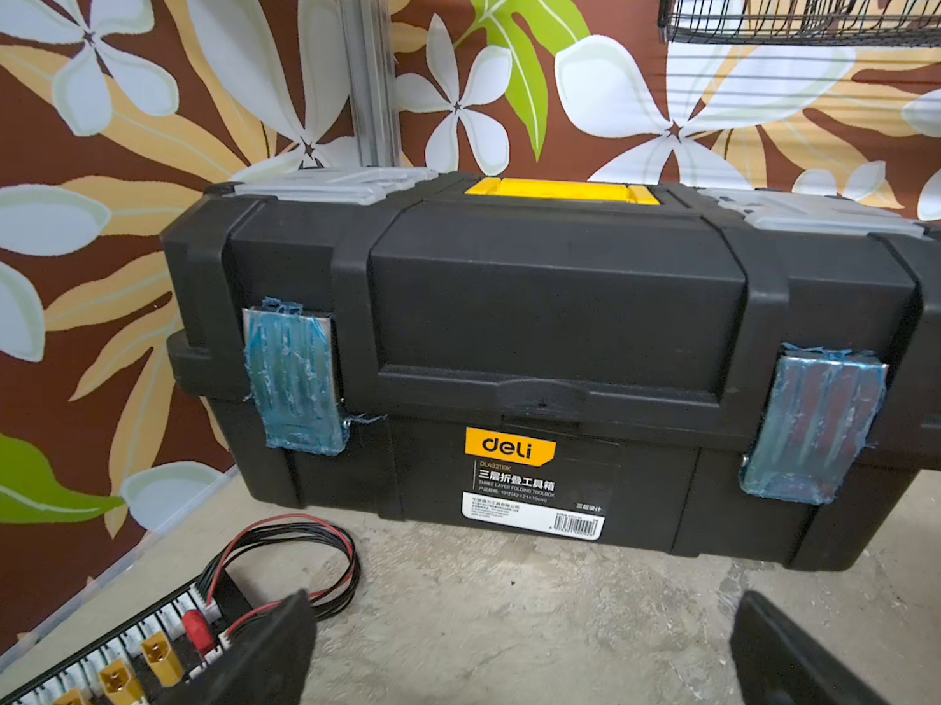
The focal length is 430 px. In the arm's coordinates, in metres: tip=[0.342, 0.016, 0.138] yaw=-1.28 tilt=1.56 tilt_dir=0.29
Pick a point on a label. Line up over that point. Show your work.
Label: at (482, 507)
Spot straight below the gripper: below the picture
Offset right in the picture ≈ -0.023 m
Offset up in the picture ≈ 0.133 m
Picture right, in the arm's axes = (cos(yaw), sin(yaw)) = (cos(-1.28), sin(-1.28)) = (0.287, -0.958)
Picture up, in the arm's axes = (-sin(yaw), cos(yaw)) = (0.958, 0.287)
Move = offset right × picture right + offset up × picture up = -0.023 × (0.287, -0.958) + 0.133 × (0.958, 0.287) = (0.121, 0.060) m
Goal = tip + move = (0.342, 0.016) + (0.121, 0.060) = (0.463, 0.076) m
Length of the move = √(0.121² + 0.060²) = 0.135 m
Lined up before moving (within 0.02 m)? 0.135 ≥ 0.02, so no
